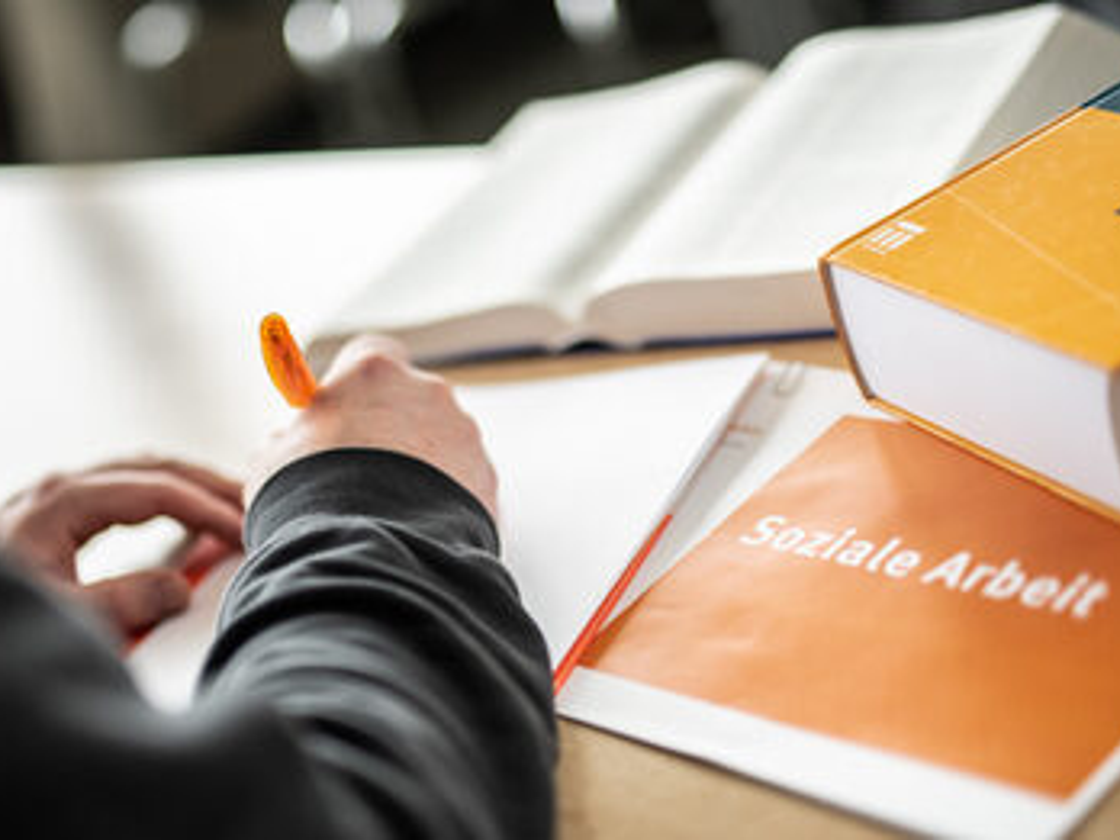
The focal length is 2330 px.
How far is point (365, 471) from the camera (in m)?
0.833
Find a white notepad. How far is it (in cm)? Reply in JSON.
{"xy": [548, 490], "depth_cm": 92.4}
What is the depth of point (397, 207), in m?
1.279
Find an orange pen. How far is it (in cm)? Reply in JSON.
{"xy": [288, 362], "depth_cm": 90.7}
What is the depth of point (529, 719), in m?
0.742
